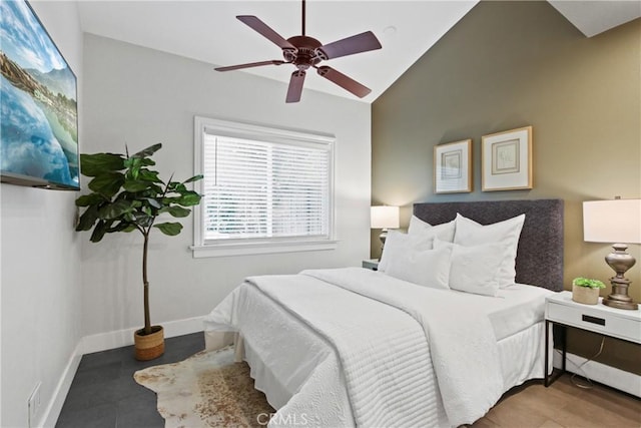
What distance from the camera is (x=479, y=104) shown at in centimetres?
328

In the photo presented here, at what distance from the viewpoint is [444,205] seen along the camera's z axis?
3518 millimetres

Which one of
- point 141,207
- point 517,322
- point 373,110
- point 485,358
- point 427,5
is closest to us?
point 485,358

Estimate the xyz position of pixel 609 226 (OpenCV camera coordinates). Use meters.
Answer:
(1.94, 0.08, 2.09)

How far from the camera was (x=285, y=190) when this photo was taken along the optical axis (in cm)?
402

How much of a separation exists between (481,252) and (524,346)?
714mm

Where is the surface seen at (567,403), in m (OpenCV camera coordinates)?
(1.67, 1.28, 2.10)

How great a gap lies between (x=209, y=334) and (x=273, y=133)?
2345 millimetres

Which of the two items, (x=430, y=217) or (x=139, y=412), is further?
(x=430, y=217)

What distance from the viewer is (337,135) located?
4367 mm

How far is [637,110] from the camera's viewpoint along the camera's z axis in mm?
2234

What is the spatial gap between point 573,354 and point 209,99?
417cm

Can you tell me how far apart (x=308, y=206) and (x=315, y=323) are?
2647 millimetres

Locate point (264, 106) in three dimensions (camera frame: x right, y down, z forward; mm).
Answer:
(-672, -1296, 3754)

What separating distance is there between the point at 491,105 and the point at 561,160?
0.89 meters

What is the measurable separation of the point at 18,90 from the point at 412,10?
3289mm

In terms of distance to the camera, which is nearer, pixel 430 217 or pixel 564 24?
pixel 564 24

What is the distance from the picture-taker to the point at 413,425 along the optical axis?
149cm

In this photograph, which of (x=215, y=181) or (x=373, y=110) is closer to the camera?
(x=215, y=181)

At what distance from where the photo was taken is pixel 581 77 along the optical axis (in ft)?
8.29

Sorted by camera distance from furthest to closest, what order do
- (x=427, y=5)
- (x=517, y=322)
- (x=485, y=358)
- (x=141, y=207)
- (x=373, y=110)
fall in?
1. (x=373, y=110)
2. (x=427, y=5)
3. (x=141, y=207)
4. (x=517, y=322)
5. (x=485, y=358)

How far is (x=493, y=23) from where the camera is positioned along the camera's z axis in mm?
3156

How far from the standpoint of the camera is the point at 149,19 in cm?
282
